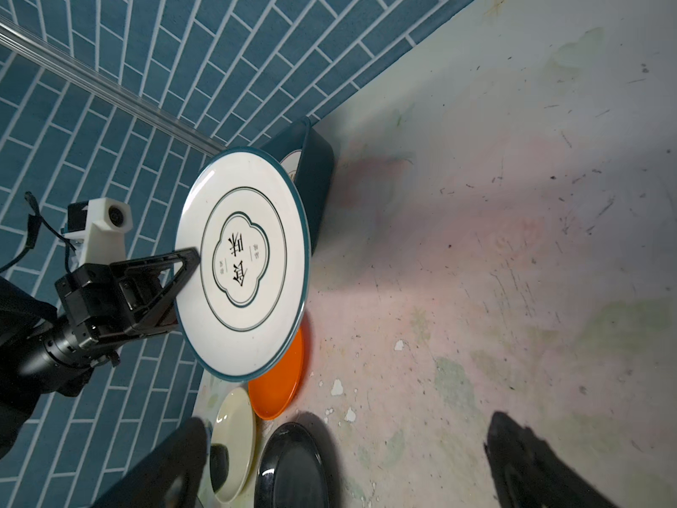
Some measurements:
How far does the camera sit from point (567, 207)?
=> 0.219 metres
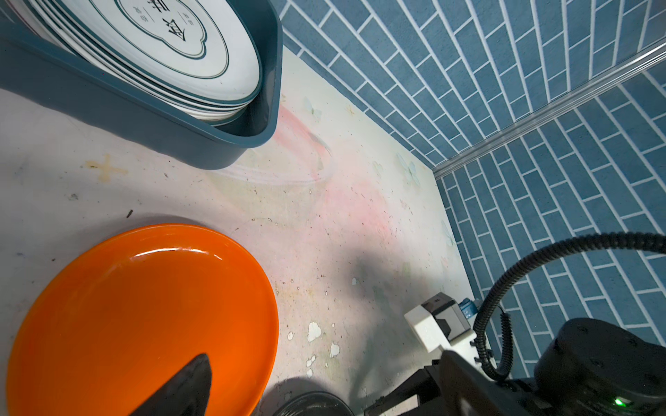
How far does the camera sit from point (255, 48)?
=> 0.282 metres
